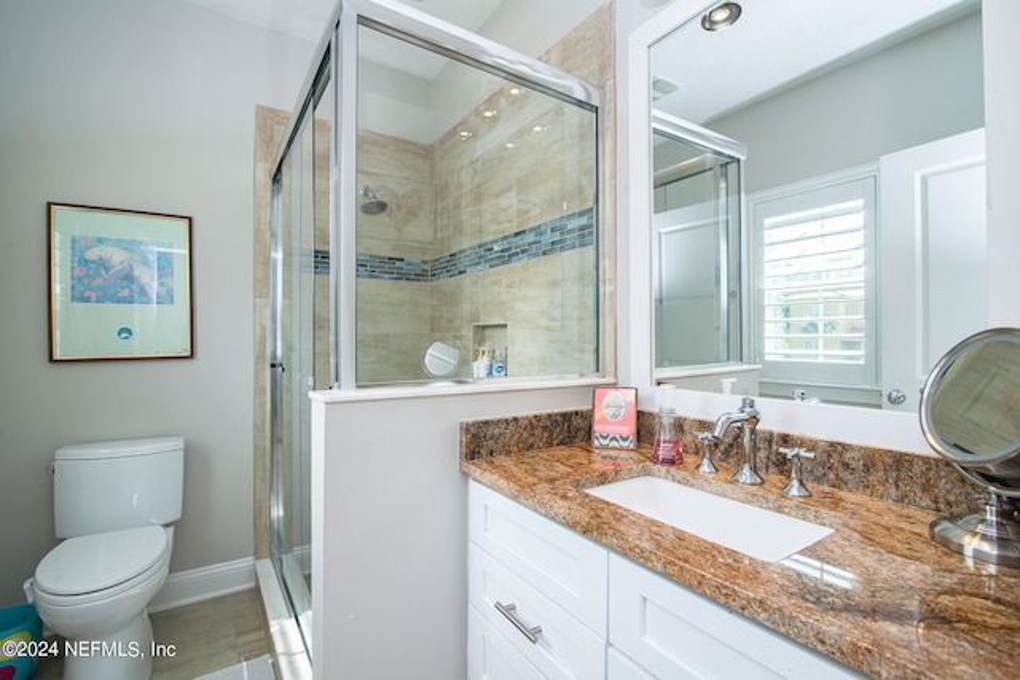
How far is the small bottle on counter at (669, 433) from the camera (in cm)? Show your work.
Edges: (667, 407), (667, 465)
True span ≈ 14.8 cm
Apparent span = 465 − 407 = 58 px
Focal length ≈ 470 px
Distance = focal length × true span / apparent span = 470 × 14.8 / 58 = 119.9 cm
